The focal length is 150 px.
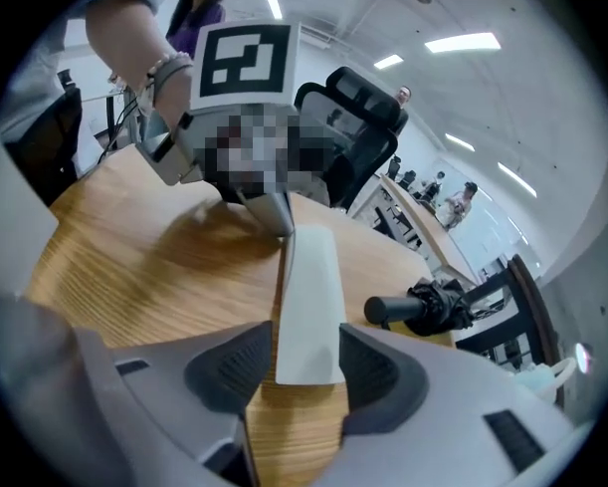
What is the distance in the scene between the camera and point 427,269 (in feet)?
1.17

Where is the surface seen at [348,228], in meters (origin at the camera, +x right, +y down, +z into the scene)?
(0.086, -0.029, 0.279)

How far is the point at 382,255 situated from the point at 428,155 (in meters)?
6.52

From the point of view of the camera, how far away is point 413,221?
0.83 m

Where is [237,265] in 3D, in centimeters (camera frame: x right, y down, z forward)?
(-6.7, 2.2, 14.1)

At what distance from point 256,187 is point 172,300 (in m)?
0.12

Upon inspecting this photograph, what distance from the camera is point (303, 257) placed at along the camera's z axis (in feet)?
0.52

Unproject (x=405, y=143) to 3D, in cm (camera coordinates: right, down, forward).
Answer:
(339.4, -338.5, 391.0)

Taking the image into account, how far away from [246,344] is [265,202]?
0.356 feet

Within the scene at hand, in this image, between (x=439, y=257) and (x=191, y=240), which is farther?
(x=439, y=257)

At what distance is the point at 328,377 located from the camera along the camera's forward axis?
96 mm

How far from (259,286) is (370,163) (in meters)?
0.79

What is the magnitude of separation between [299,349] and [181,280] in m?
0.12

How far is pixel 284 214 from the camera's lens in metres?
0.15

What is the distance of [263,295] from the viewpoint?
13.4 centimetres

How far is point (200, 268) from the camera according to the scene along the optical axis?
12.2cm

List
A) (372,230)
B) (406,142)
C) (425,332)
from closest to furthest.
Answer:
(425,332), (372,230), (406,142)

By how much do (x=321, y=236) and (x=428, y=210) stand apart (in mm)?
2101

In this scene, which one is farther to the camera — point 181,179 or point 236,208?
point 236,208

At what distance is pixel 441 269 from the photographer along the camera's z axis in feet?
2.00

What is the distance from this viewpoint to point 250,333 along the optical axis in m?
0.08

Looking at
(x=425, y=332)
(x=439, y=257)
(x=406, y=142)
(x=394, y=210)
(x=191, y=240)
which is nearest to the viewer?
(x=191, y=240)
